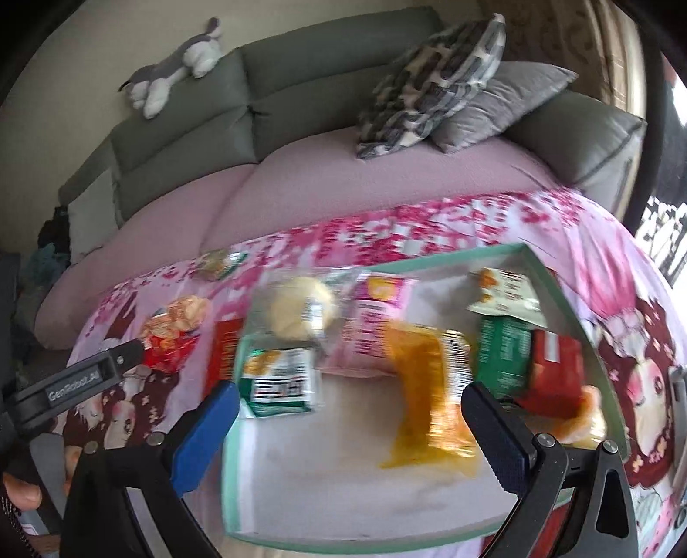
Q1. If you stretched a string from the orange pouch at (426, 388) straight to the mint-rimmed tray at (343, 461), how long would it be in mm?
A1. About 82 millimetres

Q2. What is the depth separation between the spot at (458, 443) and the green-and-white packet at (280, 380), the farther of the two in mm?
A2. About 69 millimetres

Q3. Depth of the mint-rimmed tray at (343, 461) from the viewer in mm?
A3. About 159 millimetres

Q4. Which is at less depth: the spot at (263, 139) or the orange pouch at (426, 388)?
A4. The orange pouch at (426, 388)

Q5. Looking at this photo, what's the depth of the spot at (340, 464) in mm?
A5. About 157 millimetres

